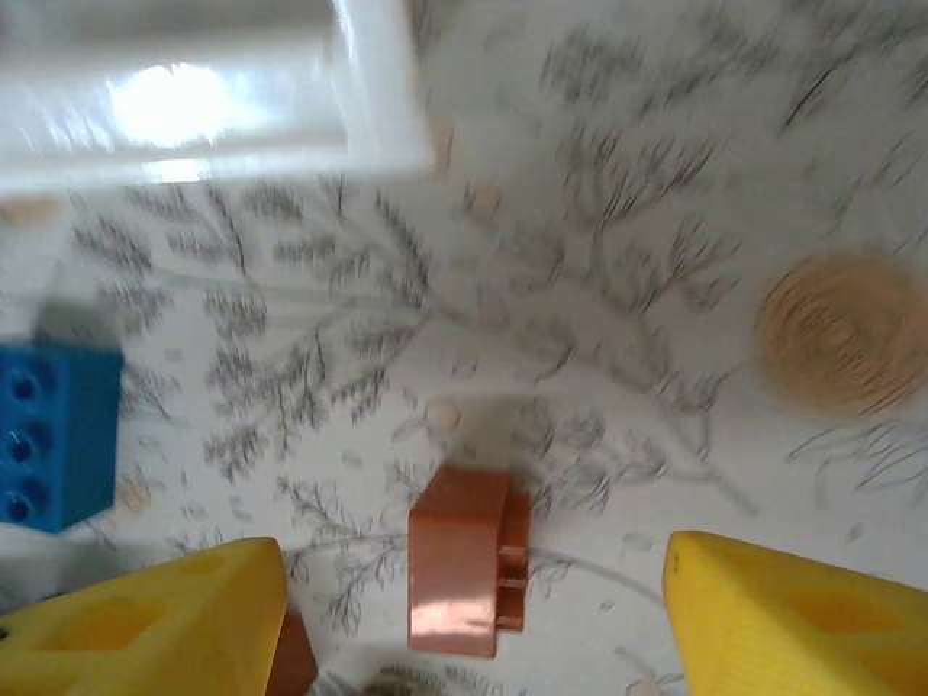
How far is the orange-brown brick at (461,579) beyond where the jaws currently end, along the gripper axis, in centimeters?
About 1.7 cm along the axis.
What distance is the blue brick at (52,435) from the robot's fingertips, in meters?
Roughly 0.119 m.
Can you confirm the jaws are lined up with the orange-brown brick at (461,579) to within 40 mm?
Yep
